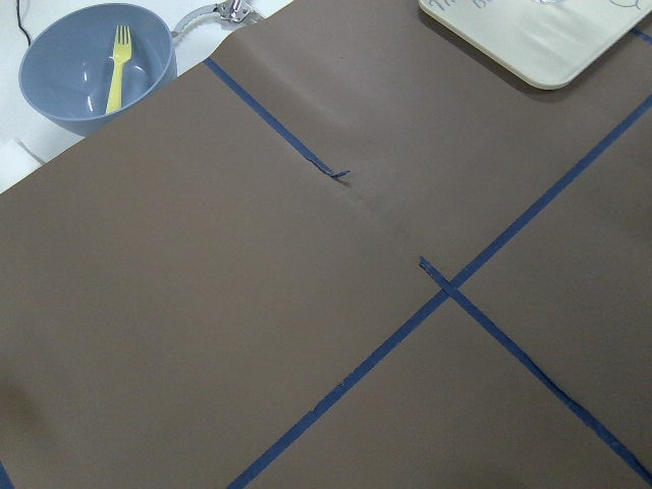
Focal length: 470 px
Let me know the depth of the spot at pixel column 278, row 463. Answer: 39.5 centimeters
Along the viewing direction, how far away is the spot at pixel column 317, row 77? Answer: 55.5 centimeters
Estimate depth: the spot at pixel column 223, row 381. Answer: 42.3 centimeters
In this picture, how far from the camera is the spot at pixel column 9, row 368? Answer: 43.8 centimeters
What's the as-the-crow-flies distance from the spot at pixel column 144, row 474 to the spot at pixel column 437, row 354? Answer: 27.1 centimeters
